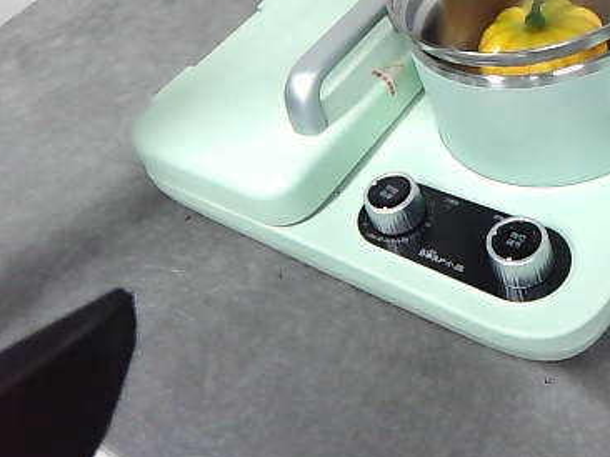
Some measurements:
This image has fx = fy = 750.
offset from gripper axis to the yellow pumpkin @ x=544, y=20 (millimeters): right 81, then down 31
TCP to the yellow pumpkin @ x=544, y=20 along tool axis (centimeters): 35
